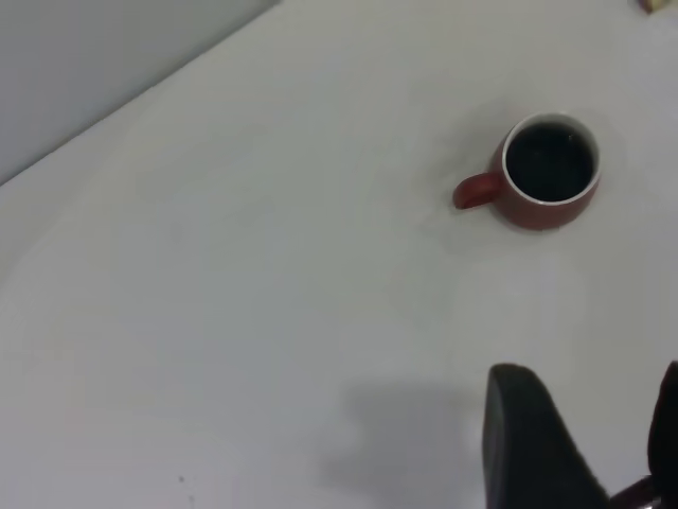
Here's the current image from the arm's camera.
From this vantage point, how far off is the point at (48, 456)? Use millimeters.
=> 660 mm
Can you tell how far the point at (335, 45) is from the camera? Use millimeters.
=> 682 mm
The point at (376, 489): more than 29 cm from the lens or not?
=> Yep
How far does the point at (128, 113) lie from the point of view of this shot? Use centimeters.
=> 70.8 cm
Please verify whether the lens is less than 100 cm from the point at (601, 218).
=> Yep
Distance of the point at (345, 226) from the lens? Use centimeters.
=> 64.9 cm
